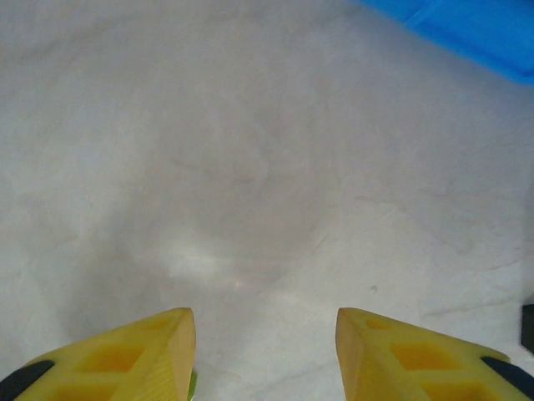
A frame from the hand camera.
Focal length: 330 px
Left or right of the gripper: the blue plastic tray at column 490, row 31?
Right.
How far forward until the jaws are level with the blue plastic tray?
9.0 cm.
For the gripper to line up with the blue plastic tray, what vertical move in the gripper's frame is needed?
Up: 7.7 cm.
